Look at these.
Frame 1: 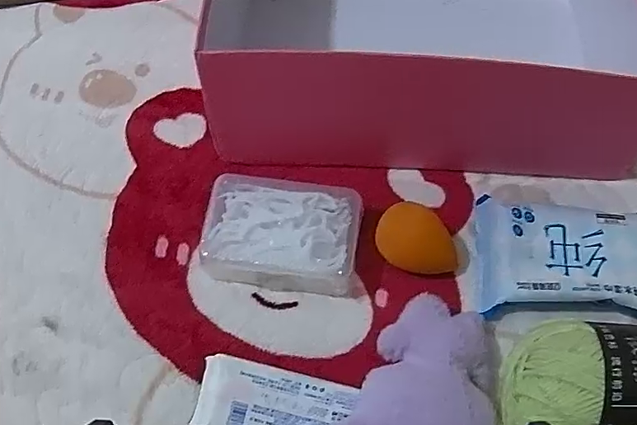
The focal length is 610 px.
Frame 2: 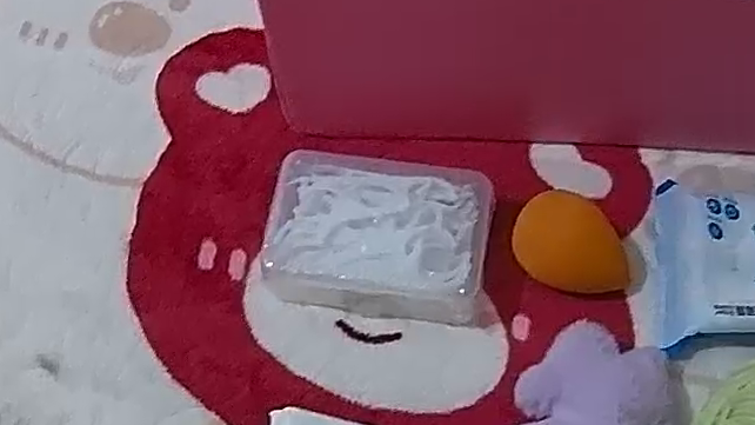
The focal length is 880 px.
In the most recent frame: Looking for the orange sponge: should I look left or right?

right

